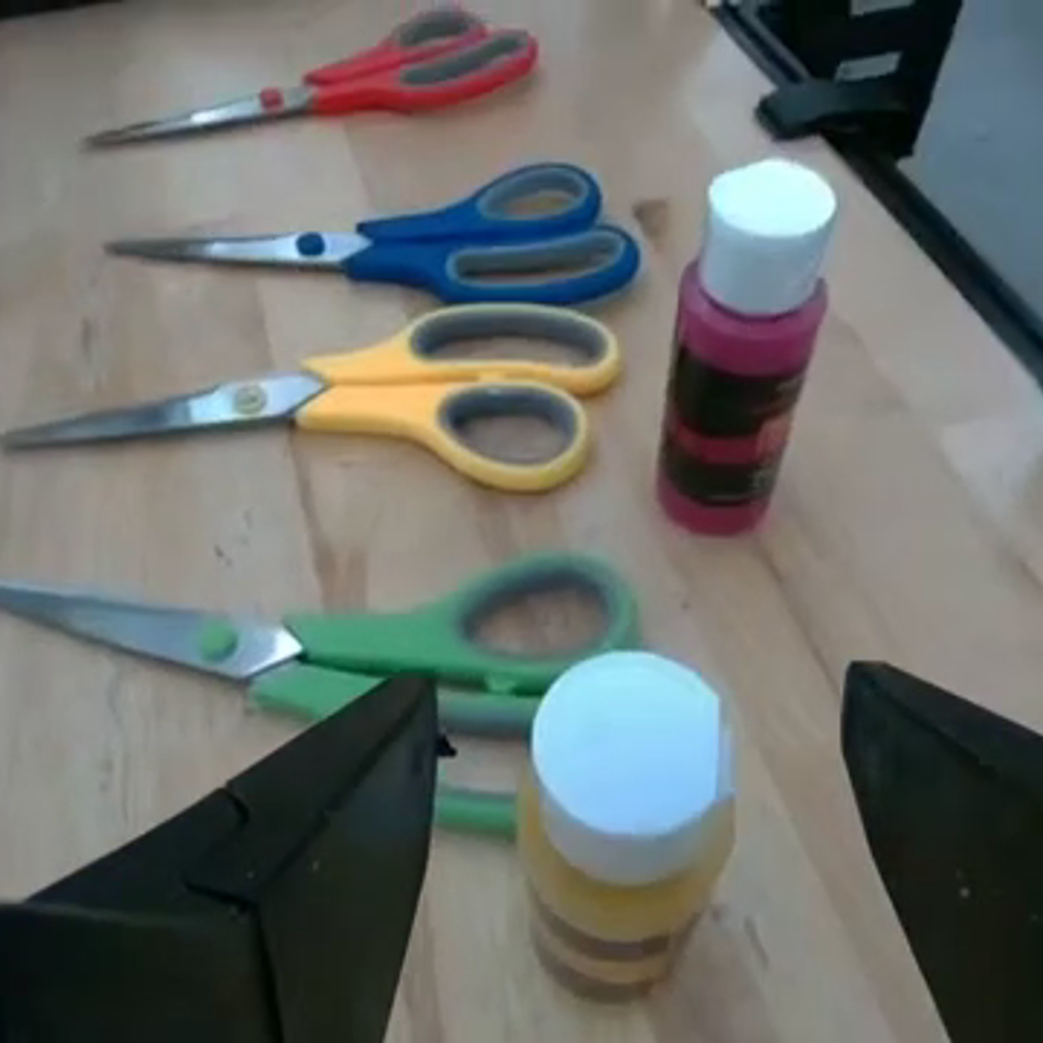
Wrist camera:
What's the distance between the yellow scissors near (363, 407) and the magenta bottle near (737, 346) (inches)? 4.9 in
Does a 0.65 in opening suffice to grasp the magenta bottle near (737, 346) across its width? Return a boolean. False
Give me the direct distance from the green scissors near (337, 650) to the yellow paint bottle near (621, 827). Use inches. 5.1 in
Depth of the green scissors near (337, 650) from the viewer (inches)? 9.3 in
